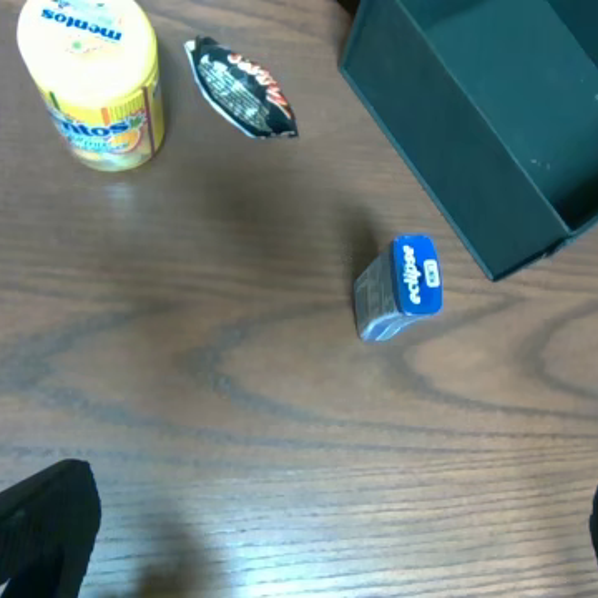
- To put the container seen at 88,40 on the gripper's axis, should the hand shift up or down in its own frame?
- up
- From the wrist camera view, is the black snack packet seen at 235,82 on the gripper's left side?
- yep
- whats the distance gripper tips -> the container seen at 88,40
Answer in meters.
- 0.222m
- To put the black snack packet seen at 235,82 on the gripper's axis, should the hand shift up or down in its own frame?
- up
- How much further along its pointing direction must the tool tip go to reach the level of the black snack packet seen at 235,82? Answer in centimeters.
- 27.7cm
